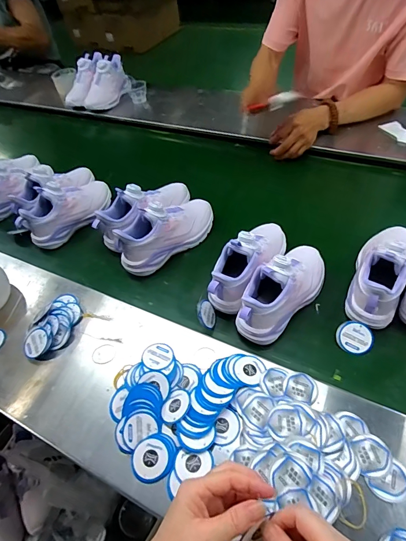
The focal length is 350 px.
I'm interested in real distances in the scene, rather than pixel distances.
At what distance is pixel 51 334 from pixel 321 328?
0.441 meters

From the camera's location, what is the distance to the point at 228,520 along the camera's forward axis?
0.298 m

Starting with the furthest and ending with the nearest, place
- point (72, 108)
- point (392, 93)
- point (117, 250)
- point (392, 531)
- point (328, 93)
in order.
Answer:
point (72, 108) > point (328, 93) > point (392, 93) > point (117, 250) > point (392, 531)

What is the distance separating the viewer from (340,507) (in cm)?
37.7

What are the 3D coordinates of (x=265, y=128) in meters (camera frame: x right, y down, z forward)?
(0.176, -0.401, 0.976)

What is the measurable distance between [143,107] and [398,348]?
3.186 ft

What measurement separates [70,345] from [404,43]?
0.905 m

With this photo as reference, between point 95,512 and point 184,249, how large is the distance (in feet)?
1.822

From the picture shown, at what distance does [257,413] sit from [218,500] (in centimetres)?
13.6

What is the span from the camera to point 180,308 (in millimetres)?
624

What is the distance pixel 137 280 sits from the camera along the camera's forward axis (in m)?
0.675

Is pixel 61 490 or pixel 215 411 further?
pixel 61 490

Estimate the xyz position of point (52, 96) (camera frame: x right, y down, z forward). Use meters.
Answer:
(-0.580, -0.671, 1.334)

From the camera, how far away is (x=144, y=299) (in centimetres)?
64.2

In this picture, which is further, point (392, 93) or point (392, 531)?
point (392, 93)

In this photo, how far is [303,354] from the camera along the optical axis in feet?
1.780

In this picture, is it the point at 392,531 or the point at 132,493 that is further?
the point at 132,493

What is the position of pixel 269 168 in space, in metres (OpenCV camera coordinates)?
(0.170, -0.260, 0.878)

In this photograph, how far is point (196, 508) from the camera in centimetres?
31.2

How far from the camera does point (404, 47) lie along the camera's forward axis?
742 millimetres

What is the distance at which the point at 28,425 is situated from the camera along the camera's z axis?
48.0cm

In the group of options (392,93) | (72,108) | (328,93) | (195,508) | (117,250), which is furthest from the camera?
(72,108)

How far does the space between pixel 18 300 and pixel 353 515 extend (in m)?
0.598
